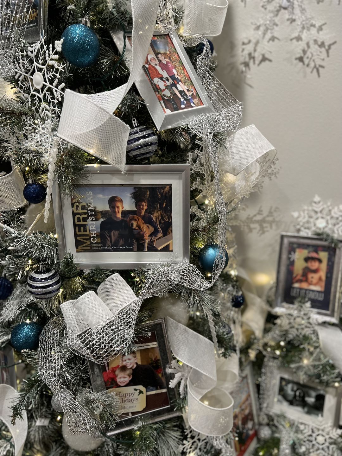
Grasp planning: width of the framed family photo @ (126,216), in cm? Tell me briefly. Best guess: 24.7 centimeters.
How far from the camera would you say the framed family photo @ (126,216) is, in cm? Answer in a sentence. It's about 85.6 centimeters away.
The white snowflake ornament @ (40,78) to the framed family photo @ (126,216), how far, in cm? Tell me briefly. Straight line: 28.1 centimeters.
